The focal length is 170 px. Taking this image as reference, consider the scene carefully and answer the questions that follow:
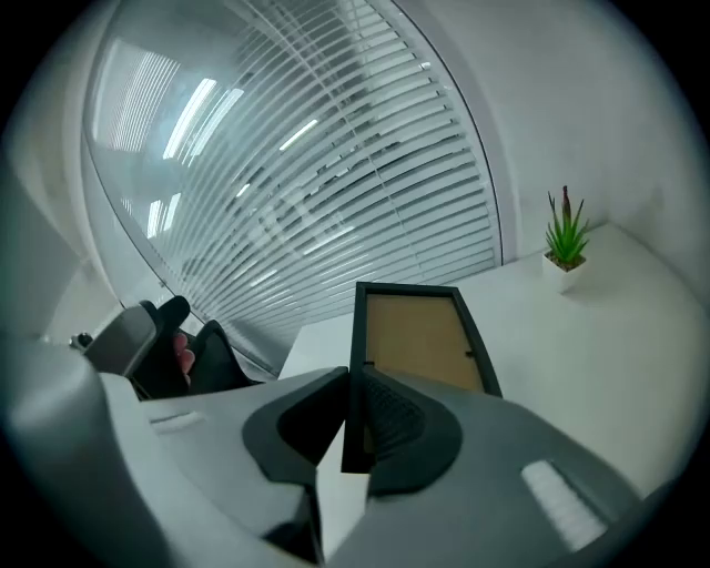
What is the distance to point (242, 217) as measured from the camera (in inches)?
12.32

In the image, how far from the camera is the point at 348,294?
39.8 centimetres

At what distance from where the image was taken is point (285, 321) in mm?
521

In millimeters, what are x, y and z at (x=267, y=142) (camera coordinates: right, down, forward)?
(-149, -239, 219)

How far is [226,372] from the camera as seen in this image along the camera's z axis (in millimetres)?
577

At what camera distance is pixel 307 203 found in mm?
281

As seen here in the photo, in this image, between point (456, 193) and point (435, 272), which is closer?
point (456, 193)

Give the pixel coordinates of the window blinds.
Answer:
(333, 165)

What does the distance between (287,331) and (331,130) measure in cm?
57.7

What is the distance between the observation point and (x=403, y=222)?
0.906ft

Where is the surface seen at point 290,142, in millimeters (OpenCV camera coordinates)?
(-106, -229, 219)

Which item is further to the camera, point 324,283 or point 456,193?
point 324,283

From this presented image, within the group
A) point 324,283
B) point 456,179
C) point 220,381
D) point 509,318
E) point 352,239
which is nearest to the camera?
point 509,318

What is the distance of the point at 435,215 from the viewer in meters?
0.259

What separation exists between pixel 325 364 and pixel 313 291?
178 mm

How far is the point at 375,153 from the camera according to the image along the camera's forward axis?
21.8 centimetres

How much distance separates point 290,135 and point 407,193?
0.709 ft

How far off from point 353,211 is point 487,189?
235mm
